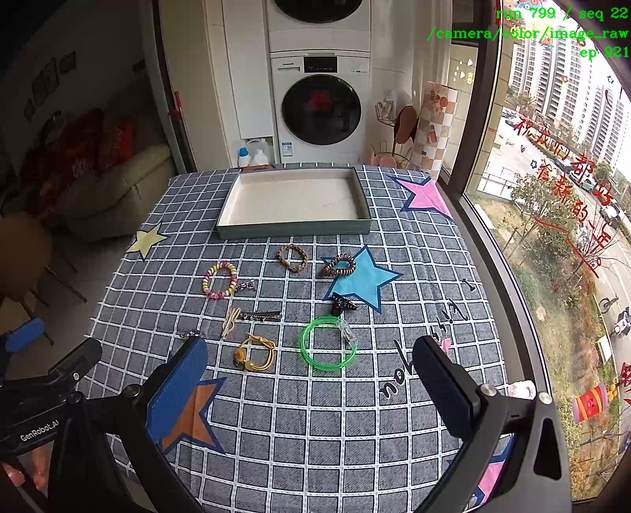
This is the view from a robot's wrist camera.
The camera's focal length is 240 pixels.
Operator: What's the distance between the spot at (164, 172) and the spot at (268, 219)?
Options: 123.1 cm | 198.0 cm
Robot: 123.1 cm
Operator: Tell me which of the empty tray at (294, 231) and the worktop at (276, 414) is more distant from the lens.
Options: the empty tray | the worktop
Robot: the empty tray
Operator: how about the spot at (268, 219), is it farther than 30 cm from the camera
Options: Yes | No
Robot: Yes
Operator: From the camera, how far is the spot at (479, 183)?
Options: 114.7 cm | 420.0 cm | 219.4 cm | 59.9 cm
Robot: 114.7 cm
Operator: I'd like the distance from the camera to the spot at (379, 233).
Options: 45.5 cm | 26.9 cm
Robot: 45.5 cm
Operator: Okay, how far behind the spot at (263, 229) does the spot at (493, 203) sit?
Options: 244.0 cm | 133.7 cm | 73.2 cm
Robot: 73.2 cm
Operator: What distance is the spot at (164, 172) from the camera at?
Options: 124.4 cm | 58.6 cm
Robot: 124.4 cm
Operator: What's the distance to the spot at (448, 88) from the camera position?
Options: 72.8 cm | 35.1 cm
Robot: 72.8 cm
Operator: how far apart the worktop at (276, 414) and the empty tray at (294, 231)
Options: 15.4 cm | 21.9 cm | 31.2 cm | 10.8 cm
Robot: 31.2 cm
